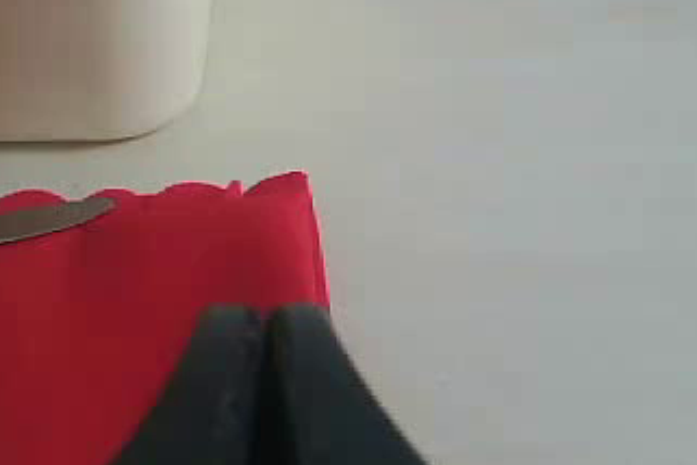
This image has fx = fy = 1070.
Is the gripper to the right or left of the metal knife at (7, 227) in the image?
right
If the gripper moves 680 mm forward, will its fingertips overshoot the metal knife at (7, 227)?
yes
